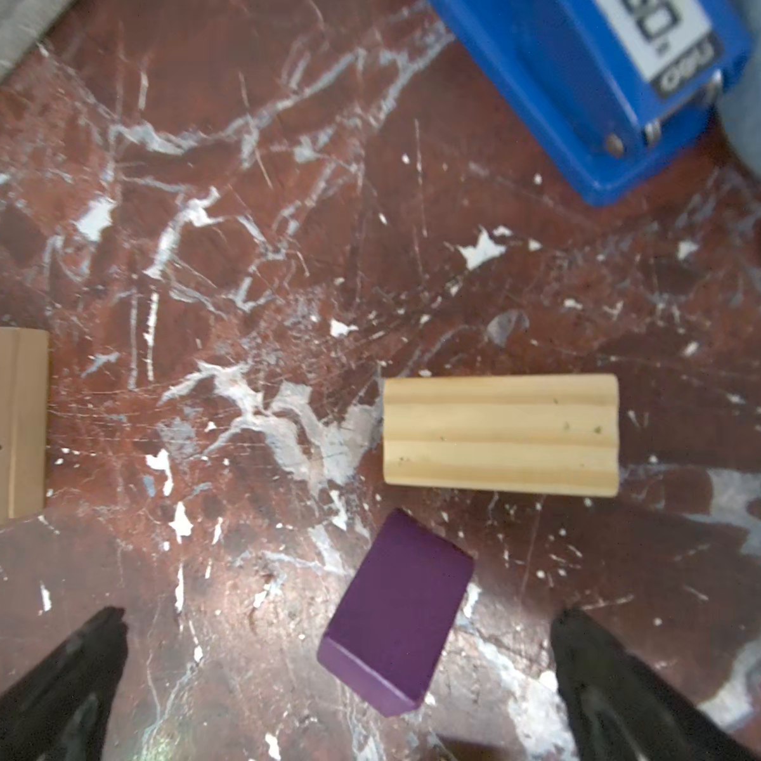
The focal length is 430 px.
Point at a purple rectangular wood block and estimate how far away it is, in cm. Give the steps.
Position in the image: (396, 609)
Endpoints: (346, 588), (445, 641)
Span in the image = sqrt((445 - 346)^2 + (641 - 588)^2) = 112 px
Actual span ≈ 3.0 cm
Depth = focal length * actual span / span in the image = 430 * 3.0 / 112 = 11.5 cm
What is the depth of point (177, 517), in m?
0.169
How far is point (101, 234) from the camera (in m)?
0.181
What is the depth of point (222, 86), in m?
0.162
